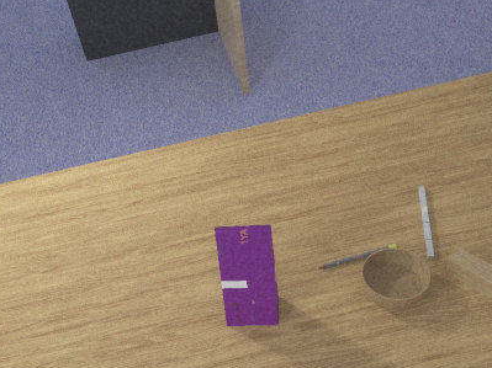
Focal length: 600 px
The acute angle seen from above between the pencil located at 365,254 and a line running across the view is 16°.
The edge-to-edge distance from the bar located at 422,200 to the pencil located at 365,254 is 43 millimeters.
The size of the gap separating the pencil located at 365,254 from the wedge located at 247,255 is 76 millimeters.
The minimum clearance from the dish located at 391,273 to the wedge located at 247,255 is 121 millimeters.
